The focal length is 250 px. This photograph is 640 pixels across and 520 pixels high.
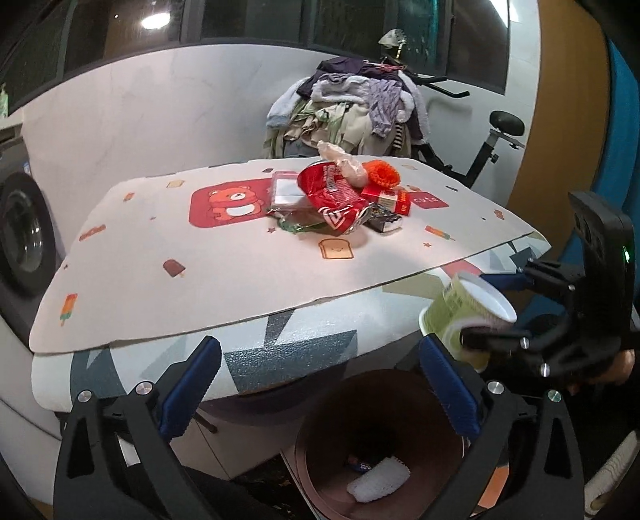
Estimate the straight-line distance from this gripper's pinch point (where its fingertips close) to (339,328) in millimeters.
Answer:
96

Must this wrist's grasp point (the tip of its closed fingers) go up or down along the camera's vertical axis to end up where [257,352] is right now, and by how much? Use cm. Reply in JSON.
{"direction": "down", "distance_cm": 3.8}

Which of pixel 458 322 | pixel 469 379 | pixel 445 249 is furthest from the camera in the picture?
pixel 445 249

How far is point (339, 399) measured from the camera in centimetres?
34.2

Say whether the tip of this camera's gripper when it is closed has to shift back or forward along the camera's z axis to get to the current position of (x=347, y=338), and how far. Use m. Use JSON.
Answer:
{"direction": "forward", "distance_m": 0.086}

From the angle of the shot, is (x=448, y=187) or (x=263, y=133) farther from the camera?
(x=263, y=133)

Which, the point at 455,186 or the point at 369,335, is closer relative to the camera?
the point at 369,335

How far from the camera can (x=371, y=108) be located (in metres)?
0.855

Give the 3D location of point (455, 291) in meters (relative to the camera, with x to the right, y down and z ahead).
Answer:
(0.108, 0.020, 0.172)

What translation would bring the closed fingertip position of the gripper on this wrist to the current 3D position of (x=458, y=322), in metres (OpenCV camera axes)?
(0.109, 0.008, 0.034)

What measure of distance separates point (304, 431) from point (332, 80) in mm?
1157

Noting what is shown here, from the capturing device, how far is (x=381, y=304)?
0.810 ft

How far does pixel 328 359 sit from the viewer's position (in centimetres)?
20.3

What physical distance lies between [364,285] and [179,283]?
0.204 m

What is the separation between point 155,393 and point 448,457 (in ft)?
1.492

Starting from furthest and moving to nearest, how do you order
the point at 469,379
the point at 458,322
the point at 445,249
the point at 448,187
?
the point at 448,187 → the point at 445,249 → the point at 458,322 → the point at 469,379

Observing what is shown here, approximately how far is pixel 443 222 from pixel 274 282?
0.323 m

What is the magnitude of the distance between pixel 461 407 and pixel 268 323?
0.179 m

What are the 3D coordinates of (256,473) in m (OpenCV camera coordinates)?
(-0.150, 0.502, 0.426)

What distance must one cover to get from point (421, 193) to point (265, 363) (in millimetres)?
480

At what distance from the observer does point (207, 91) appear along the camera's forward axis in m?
0.860

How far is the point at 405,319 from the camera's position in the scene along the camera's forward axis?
0.779 feet

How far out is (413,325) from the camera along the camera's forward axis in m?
0.237

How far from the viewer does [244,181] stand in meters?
0.481

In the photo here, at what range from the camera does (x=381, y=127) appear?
0.850 meters

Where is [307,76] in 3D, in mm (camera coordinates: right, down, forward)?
(-58, -1073, 1092)

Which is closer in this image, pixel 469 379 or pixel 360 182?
pixel 469 379
